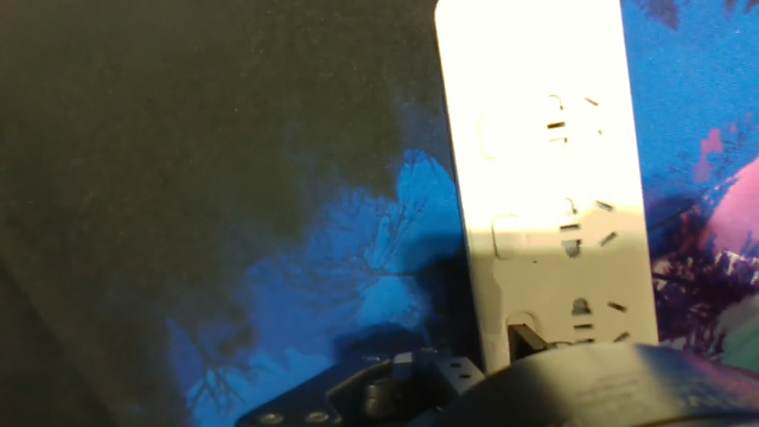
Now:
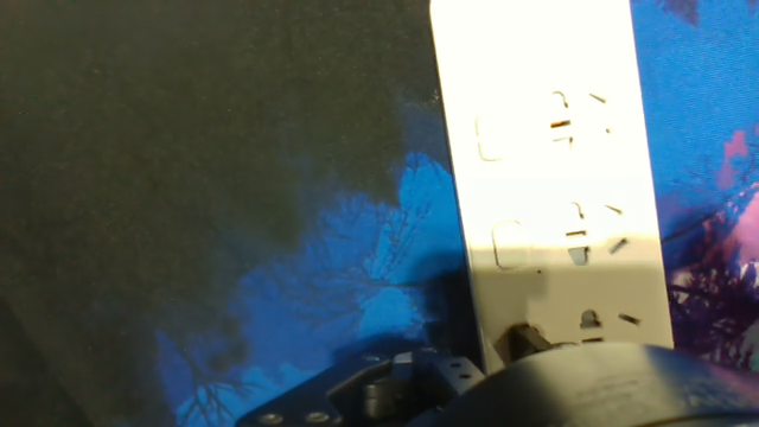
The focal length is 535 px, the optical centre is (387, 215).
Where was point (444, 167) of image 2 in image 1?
[441, 164]
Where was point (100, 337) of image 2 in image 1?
[114, 325]
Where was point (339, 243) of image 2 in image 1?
[341, 235]
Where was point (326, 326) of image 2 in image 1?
[329, 313]
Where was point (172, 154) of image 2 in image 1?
[182, 151]
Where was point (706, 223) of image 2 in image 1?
[683, 215]
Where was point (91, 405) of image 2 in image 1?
[106, 389]
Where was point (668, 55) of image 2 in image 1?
[649, 58]
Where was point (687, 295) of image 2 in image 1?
[665, 282]
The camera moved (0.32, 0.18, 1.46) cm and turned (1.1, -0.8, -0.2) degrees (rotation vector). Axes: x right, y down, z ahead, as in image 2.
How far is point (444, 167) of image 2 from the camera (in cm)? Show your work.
In image 1: (441, 164)
Lens distortion: small
Corrected for the turn = (441, 164) rotated by (-1.1, 0.8, 0.2) degrees = (449, 174)
Parallax in y = 174 - 167 = 7 px, too small to triangulate
Estimated depth ≈ 23.2 cm
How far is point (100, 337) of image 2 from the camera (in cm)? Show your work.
In image 1: (114, 325)
Lens distortion: small
Corrected for the turn = (114, 325) rotated by (-1.1, 0.8, 0.2) degrees = (122, 334)
Parallax in x = 122 - 100 = 22 px
Pixels from centre = 122 - 387 = -265 px
Depth = (focal length · move right - pixels from centre · move ahead) / parallax = (535 · 0.32 - (-265) · 1.46) / 22 = (171.2 - (-386.9)) / 22 = 558.1 / 22 = 25.4 cm
